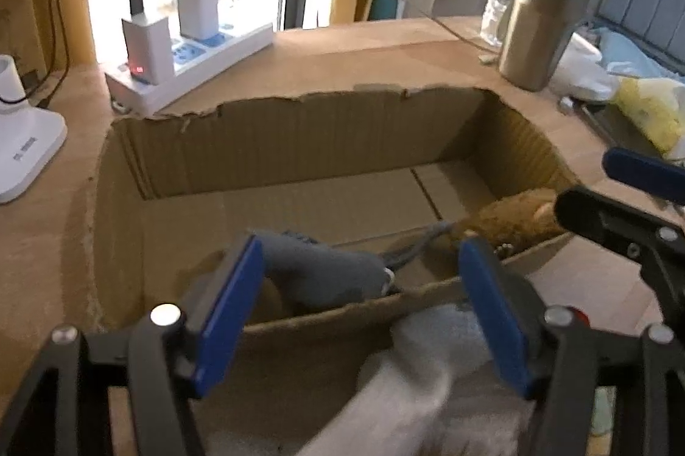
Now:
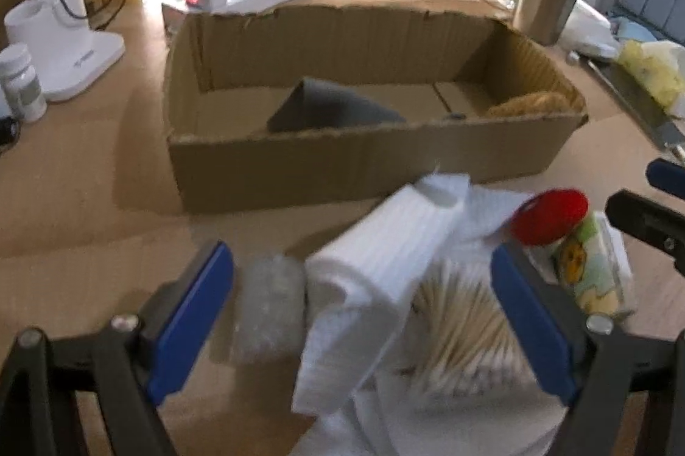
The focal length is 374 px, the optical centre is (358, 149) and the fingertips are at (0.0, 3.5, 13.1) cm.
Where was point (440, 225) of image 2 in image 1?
[420, 427]
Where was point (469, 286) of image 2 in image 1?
[452, 452]
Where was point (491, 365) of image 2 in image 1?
out of view
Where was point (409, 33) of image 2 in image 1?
[384, 117]
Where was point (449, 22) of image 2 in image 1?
[431, 99]
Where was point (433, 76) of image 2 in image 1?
[414, 159]
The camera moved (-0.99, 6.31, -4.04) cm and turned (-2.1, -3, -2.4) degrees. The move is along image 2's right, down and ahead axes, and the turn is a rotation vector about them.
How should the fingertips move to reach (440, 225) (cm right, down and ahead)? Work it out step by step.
Same point in image 1: (420, 427)
Lens distortion: too large to triangulate
Depth by eye ~ 14.5 cm
Right of the camera = (x - centre x) * depth / focal length = (440 - 358) * 14.5 / 374 = 3.2 cm
Down from the camera = (y - centre y) * depth / focal length = (225 - 149) * 14.5 / 374 = 2.9 cm
From the fingertips = (right, down, depth) - fingertips = (3.2, 2.9, 14.5) - (0.0, 3.5, 13.1) = (3.2, -0.6, 1.4) cm
Would the fingertips close on that exact spot? maybe
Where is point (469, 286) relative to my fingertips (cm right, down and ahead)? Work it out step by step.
Same point in image 1: (452, 452)
Lens distortion: too large to triangulate
Depth by eye ~ 15.8 cm
Right of the camera ~ 5.1 cm
Down from the camera ~ 6.3 cm
From the fingertips = (right, down, depth) - fingertips = (5.1, 6.3, 15.8) - (0.0, 3.5, 13.1) = (5.1, 2.8, 2.7) cm
Would the fingertips close on that exact spot? no
